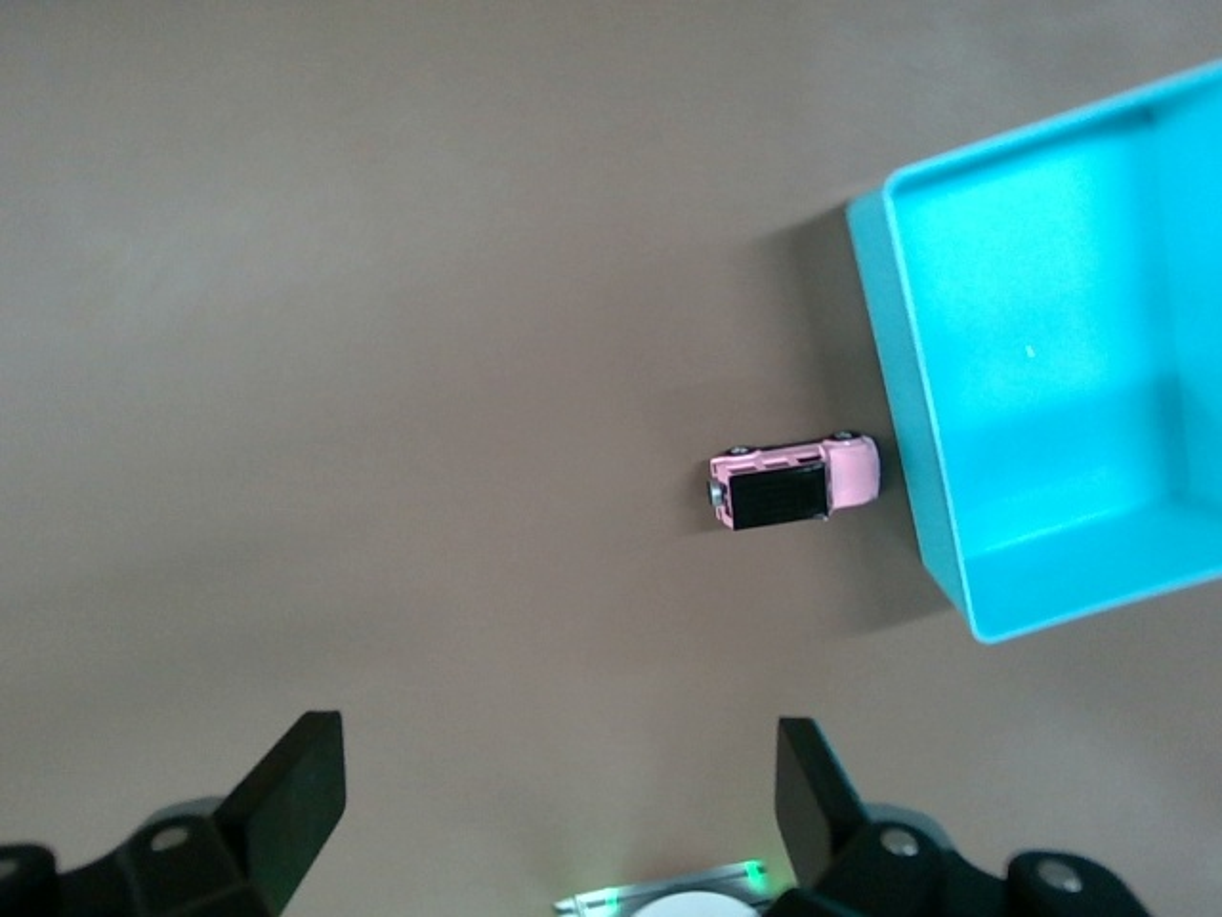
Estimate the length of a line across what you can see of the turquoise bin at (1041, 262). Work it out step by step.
True span ≈ 33.7 cm
Edge pixels: (1031, 126), (1134, 599)
Span in the image = √((1134 − 1031)² + (599 − 126)²) = 484 px
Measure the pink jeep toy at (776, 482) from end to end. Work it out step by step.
True span ≈ 13.0 cm
Edge pixels: (708, 492), (878, 469)
Span in the image = √((878 − 708)² + (492 − 469)²) = 172 px
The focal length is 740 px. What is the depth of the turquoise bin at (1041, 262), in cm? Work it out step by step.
Distance from the camera = focal length × true span / span in the image = 740 × 33.7 / 484 = 51.5 cm
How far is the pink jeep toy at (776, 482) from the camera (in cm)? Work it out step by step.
Distance from the camera = focal length × true span / span in the image = 740 × 13.0 / 172 = 55.9 cm
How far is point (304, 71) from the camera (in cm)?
49.6
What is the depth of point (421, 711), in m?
0.629
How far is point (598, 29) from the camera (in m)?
0.495
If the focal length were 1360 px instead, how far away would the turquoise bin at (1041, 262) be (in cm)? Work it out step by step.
Distance from the camera = focal length × true span / span in the image = 1360 × 33.7 / 484 = 94.7 cm
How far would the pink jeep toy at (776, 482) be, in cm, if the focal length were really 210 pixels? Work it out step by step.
Distance from the camera = focal length × true span / span in the image = 210 × 13.0 / 172 = 15.9 cm
